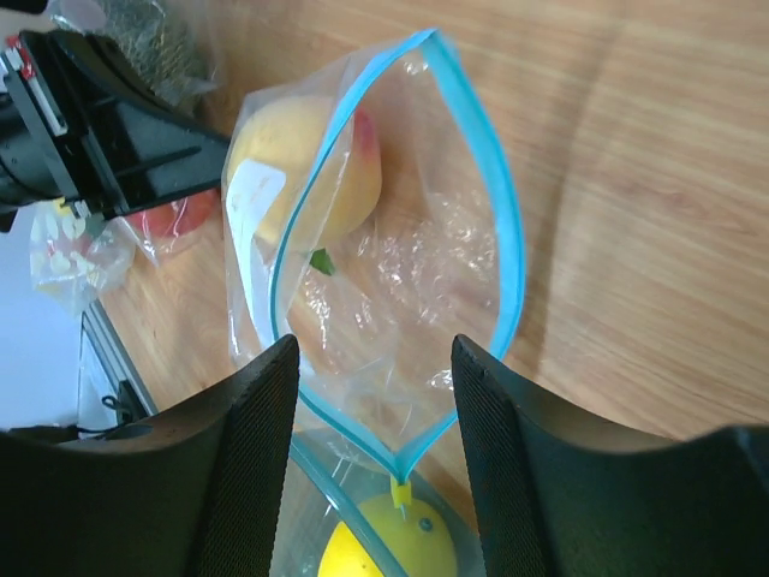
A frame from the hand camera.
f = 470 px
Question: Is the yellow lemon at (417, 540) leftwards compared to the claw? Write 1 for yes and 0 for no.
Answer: 0

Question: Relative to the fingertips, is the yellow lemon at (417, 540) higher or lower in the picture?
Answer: lower

